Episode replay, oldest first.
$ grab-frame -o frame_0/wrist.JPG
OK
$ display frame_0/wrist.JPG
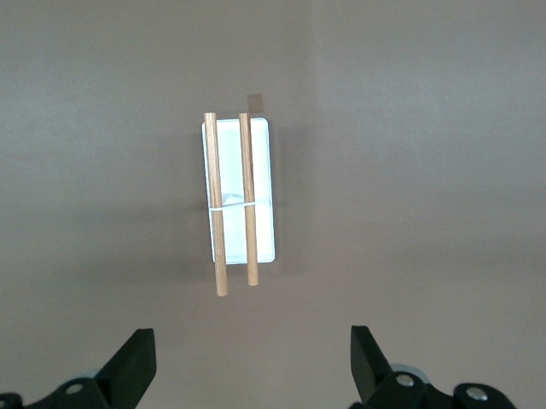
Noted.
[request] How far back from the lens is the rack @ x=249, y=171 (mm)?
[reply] Close to 442mm.
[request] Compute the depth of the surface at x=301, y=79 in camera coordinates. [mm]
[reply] 523mm or so.
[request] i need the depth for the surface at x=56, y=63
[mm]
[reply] 510mm.
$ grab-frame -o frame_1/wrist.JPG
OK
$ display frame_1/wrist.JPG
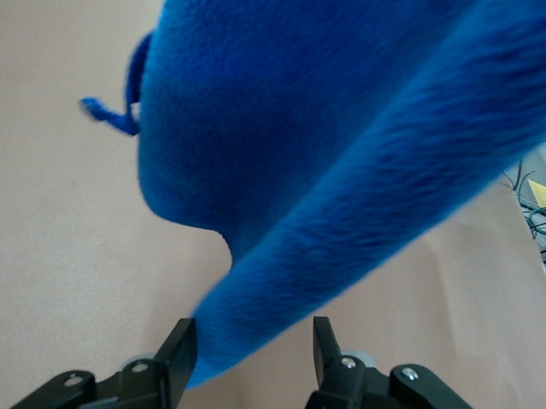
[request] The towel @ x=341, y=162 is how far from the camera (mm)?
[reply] Roughly 95mm.
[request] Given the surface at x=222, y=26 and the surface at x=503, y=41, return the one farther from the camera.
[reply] The surface at x=222, y=26 is the farther one.
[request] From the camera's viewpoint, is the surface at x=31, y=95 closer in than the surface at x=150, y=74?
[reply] No.
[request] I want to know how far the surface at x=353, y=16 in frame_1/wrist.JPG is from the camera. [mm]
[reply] About 90mm from the camera.
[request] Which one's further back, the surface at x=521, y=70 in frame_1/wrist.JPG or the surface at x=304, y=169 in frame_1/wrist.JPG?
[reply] The surface at x=304, y=169 in frame_1/wrist.JPG.
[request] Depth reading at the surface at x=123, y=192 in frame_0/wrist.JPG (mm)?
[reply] About 547mm.
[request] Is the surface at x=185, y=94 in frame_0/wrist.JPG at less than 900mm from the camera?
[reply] Yes.
